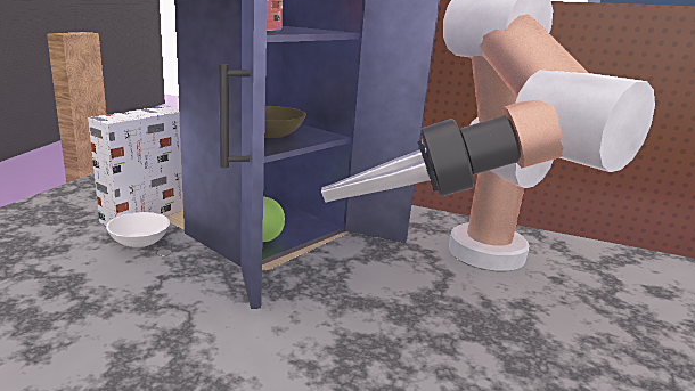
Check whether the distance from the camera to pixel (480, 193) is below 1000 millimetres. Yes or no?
yes
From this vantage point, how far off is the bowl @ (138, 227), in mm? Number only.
856
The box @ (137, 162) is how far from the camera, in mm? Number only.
850
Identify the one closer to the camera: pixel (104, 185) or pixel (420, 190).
pixel (104, 185)
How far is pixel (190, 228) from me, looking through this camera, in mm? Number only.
855
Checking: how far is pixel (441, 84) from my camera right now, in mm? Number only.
1302
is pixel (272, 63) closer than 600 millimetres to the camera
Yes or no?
no
